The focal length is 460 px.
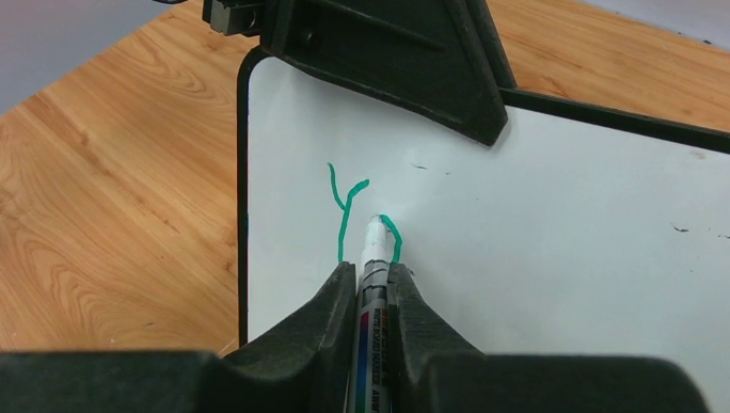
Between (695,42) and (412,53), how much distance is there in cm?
43.2

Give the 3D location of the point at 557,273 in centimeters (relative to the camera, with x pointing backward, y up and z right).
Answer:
(-16.5, -2.5, 7.2)

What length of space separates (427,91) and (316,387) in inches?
4.38

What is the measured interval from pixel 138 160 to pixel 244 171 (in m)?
0.276

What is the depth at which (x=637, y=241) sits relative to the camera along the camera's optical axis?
0.150 metres

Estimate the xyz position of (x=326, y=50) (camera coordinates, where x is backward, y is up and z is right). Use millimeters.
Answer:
(-158, 53, -13)

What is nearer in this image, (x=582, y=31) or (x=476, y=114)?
(x=476, y=114)

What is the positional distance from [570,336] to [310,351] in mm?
131

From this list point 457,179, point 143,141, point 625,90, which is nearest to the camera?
point 457,179

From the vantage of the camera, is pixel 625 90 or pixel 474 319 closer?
pixel 474 319

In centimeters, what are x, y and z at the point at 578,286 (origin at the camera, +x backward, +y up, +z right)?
(-16.4, -3.0, 7.9)

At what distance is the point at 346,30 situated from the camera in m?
0.153

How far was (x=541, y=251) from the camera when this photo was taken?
16.5 cm

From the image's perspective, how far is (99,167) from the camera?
0.438 m

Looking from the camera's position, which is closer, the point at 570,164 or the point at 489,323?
the point at 570,164

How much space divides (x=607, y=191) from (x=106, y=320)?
34.8 cm

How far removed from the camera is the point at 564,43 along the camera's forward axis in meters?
0.455

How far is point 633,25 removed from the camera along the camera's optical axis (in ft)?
1.493

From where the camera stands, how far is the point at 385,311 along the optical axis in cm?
12.1

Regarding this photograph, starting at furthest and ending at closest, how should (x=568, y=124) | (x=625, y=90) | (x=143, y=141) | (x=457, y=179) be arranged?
(x=143, y=141)
(x=625, y=90)
(x=457, y=179)
(x=568, y=124)

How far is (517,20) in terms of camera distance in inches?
19.01

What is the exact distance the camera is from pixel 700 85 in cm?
39.9

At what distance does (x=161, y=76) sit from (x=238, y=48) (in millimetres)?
86
